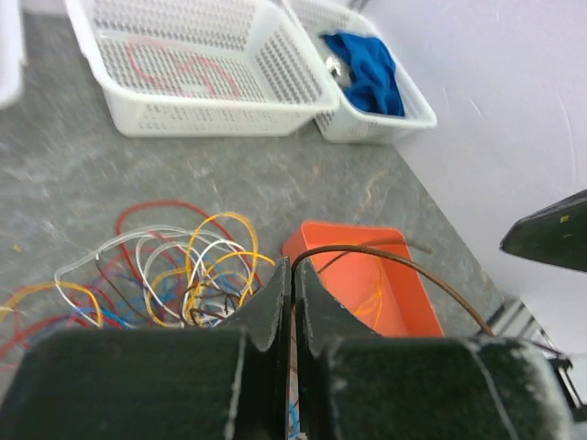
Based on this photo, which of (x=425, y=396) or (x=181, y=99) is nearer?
(x=425, y=396)

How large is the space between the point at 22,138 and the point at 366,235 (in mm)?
440

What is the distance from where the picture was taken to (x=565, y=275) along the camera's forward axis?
658 mm

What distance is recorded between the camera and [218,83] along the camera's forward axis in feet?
1.956

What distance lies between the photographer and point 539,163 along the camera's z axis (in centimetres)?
64.1

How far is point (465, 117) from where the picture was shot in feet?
2.357

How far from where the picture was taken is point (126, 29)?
1.752 ft

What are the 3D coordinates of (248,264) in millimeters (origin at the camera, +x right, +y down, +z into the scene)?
(-63, 54, 452)

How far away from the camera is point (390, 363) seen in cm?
3.2

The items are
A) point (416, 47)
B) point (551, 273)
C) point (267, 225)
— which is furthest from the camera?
point (416, 47)

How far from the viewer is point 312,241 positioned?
0.505 m

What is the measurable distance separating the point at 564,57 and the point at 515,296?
17.59 inches

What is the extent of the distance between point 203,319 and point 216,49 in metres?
0.479

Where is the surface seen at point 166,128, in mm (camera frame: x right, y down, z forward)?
(-170, -119, 461)

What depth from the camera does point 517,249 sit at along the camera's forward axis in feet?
0.447

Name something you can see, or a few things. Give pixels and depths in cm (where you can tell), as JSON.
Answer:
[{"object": "dark brown wire", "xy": [415, 267]}, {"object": "orange tray", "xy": [404, 302], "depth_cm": 53.0}]

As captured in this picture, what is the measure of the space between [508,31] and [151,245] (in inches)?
27.16

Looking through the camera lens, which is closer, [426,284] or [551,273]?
[426,284]
